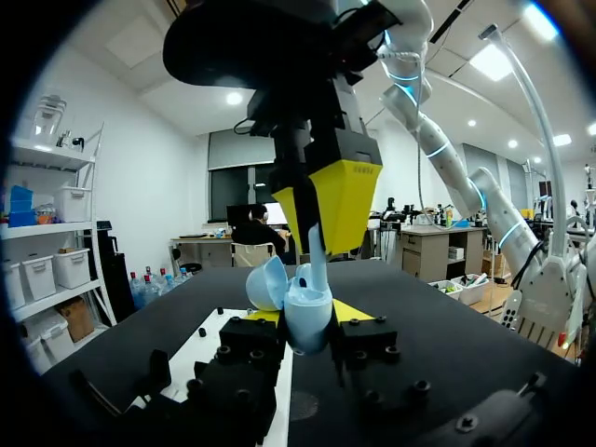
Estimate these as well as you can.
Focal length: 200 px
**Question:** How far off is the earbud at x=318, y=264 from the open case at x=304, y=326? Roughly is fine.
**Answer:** 3 cm

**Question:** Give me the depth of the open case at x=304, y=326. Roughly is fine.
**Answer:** 8 cm

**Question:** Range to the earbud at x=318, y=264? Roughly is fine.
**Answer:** 9 cm

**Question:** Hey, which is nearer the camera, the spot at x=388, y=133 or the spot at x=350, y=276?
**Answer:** the spot at x=350, y=276

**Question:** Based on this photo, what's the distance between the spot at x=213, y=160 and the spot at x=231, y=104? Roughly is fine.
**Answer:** 107 cm

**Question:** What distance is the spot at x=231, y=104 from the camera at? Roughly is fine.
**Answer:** 212 cm

